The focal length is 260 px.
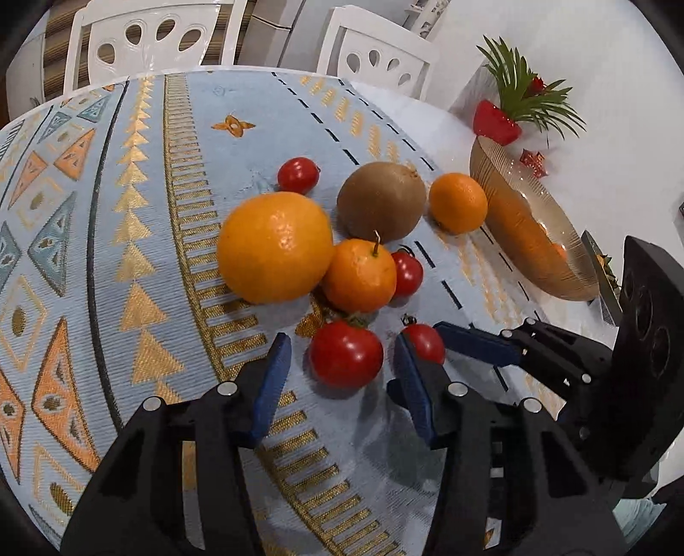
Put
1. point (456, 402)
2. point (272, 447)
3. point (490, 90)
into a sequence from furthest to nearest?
point (490, 90)
point (272, 447)
point (456, 402)

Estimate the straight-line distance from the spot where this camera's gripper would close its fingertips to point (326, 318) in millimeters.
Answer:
19

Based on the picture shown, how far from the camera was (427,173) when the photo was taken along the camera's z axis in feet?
0.968

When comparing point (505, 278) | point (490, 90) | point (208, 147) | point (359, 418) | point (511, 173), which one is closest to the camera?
point (359, 418)

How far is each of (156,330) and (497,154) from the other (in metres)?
0.447

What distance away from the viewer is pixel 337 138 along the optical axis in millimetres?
255

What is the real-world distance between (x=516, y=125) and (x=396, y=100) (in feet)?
1.324

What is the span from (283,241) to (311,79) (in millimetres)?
392

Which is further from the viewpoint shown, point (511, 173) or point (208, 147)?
point (511, 173)

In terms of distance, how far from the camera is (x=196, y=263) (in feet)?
0.423

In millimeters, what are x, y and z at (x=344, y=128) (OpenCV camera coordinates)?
(3, -172, 277)

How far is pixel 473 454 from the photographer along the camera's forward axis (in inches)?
1.92

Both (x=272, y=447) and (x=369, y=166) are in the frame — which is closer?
(x=272, y=447)

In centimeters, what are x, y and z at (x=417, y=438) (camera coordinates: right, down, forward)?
(4.3, 9.2, 12.4)

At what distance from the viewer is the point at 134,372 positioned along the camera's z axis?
0.087 m

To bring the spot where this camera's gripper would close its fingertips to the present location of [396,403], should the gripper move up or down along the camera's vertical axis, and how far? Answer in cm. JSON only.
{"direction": "down", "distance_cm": 3.3}

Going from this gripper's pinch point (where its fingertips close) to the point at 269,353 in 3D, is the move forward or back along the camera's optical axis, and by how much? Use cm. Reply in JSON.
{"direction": "back", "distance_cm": 3.2}

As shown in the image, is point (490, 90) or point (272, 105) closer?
point (272, 105)

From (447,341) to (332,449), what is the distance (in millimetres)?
95

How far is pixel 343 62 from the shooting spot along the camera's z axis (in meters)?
0.453

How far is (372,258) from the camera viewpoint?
129 millimetres

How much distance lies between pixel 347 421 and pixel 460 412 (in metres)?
0.069

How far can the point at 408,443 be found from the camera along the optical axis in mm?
121

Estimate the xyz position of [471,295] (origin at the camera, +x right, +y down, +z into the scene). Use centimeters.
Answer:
(11.0, 1.7, 20.6)

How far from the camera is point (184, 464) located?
0.077 metres

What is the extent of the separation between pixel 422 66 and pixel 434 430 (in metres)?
0.816

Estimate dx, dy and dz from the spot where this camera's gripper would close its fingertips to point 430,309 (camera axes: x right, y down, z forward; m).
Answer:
(0.063, -0.011, 0.048)
